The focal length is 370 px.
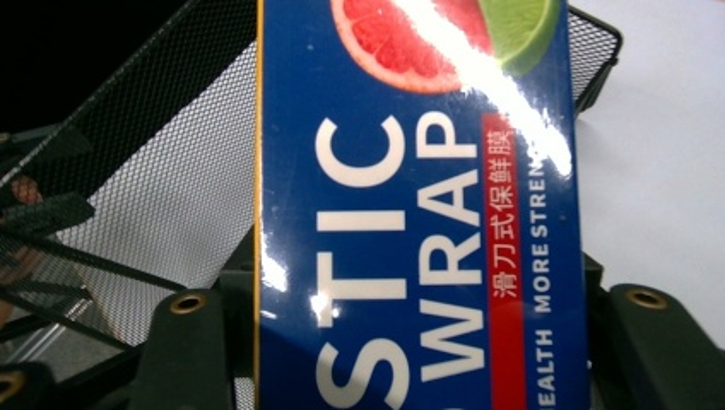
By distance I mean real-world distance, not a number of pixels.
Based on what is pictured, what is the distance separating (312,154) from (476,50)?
37mm

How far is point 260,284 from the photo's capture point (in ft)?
0.223

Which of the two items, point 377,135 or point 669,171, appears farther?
point 669,171

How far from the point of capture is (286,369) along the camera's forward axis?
0.066m

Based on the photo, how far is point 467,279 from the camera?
67 mm

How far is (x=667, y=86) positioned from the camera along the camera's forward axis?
26.9 cm

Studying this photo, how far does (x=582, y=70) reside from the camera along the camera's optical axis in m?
0.234

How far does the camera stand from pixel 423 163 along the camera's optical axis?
6.9cm

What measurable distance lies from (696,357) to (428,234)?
4.3 cm

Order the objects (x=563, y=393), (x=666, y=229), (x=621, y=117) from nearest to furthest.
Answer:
1. (x=563, y=393)
2. (x=666, y=229)
3. (x=621, y=117)

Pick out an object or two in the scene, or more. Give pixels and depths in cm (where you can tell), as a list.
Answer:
- box (419,212): 6.8 cm
- basket (161,171)

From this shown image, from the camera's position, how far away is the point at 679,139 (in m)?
0.251

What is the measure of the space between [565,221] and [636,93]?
0.279 m

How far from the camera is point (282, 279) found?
6.8 centimetres

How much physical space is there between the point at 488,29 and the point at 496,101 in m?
0.014

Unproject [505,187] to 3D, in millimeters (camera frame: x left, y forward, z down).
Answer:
(-26, 68, -3)

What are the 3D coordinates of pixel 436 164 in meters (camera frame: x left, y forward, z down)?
(-0.014, 0.069, -0.007)

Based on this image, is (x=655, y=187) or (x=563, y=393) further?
(x=655, y=187)
